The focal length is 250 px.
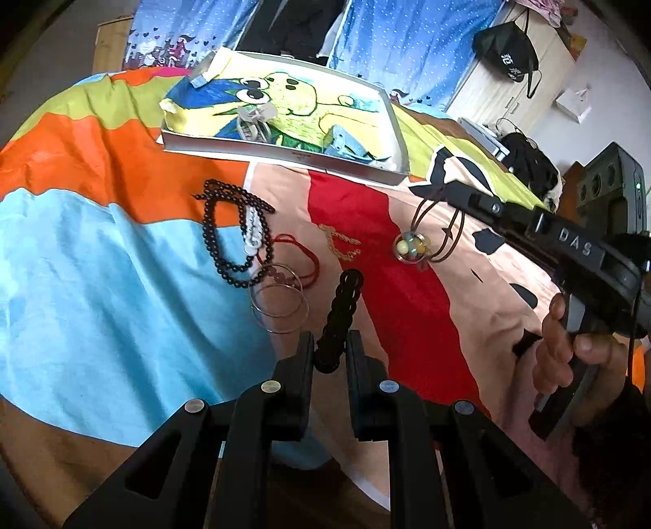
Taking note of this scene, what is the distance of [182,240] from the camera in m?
0.182

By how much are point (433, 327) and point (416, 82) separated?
1.193m

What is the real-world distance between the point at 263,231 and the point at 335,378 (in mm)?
132

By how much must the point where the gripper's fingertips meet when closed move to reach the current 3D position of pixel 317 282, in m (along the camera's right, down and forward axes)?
(-0.007, -0.028, 0.083)

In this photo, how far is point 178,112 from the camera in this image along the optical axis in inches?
9.40

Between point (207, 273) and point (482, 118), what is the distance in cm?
160.3

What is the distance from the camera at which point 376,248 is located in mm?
260

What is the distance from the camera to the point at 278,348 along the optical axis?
169 millimetres

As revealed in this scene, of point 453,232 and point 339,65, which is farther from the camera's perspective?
point 339,65

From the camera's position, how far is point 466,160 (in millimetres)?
497

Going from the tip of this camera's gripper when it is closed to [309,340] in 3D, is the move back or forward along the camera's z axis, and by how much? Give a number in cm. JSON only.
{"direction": "back", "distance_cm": 2.1}

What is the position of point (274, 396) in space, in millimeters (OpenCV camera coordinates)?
(-17, 39, 71)

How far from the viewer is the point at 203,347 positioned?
0.468 ft

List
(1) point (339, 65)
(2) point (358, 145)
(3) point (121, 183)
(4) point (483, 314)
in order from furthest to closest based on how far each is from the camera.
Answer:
(1) point (339, 65) → (2) point (358, 145) → (4) point (483, 314) → (3) point (121, 183)

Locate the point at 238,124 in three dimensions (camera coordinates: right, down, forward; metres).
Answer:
(-0.120, -0.204, 0.280)

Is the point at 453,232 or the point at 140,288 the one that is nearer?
the point at 140,288

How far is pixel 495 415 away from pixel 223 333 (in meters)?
0.258

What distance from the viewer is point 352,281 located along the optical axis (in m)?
0.134

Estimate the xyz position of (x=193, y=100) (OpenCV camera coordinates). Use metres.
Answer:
(-0.199, -0.258, 0.264)

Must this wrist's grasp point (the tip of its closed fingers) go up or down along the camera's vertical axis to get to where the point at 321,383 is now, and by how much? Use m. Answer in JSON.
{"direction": "down", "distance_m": 0.040}

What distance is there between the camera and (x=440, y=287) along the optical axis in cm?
26.1

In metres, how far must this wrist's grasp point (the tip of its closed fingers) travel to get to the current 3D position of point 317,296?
0.077

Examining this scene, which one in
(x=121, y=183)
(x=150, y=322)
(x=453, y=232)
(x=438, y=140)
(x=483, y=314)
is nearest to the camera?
(x=150, y=322)

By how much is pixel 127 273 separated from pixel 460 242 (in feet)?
1.416

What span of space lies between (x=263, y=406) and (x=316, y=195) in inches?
10.92

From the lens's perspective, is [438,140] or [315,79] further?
[438,140]

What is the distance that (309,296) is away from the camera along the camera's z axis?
0.669 feet
